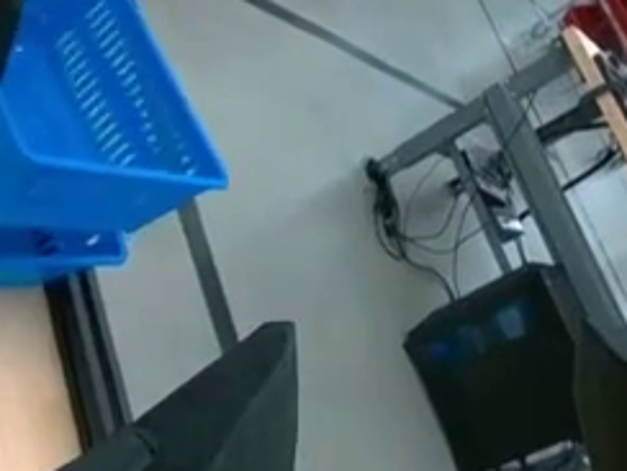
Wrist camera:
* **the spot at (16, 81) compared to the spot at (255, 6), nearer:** spot at (16, 81)
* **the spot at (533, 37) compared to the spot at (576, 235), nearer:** spot at (576, 235)
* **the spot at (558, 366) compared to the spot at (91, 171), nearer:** spot at (91, 171)
